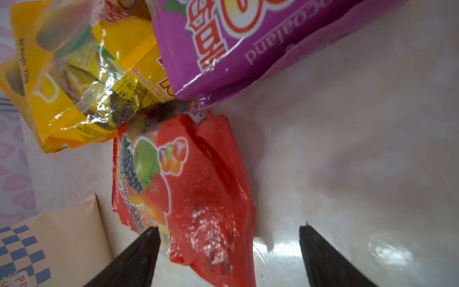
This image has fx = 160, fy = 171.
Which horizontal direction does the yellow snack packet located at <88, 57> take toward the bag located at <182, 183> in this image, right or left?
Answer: Right
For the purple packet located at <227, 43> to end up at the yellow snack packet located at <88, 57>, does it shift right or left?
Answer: Left
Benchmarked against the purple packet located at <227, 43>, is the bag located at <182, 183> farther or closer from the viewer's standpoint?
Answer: Farther
